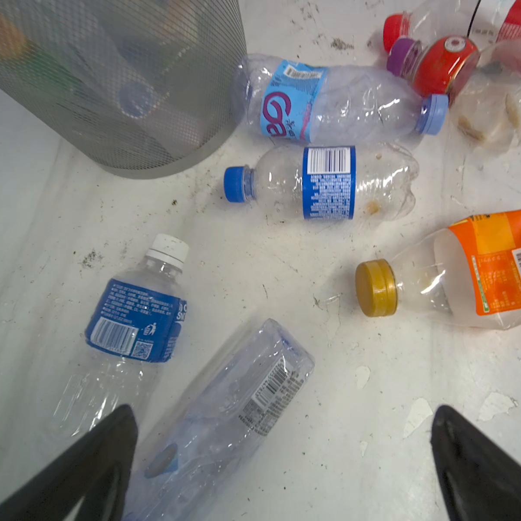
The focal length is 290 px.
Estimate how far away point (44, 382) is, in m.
0.26
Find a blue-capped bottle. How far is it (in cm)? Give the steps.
Position in the image: (313, 181)
Edges: (223, 184), (411, 181)
Apparent span = √((411 - 223)² + (184 - 181)²) = 188 px
Physical span ≈ 15.4 cm
Distance from the camera = focal length × physical span / apparent span = 290 × 15.4 / 188 = 23.8 cm
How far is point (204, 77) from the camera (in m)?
0.26
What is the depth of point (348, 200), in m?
0.23
